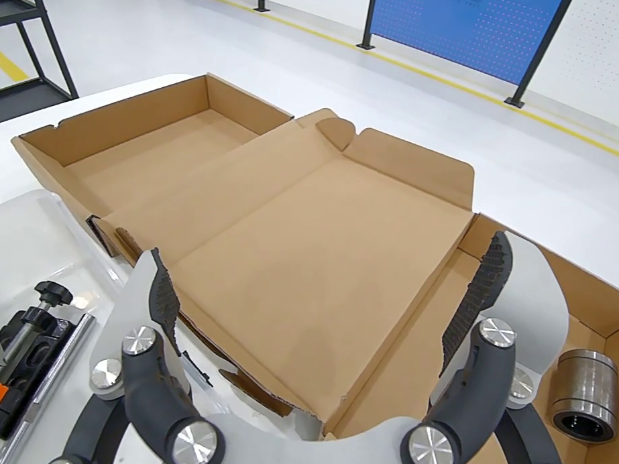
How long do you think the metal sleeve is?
83mm

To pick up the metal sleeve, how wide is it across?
58mm

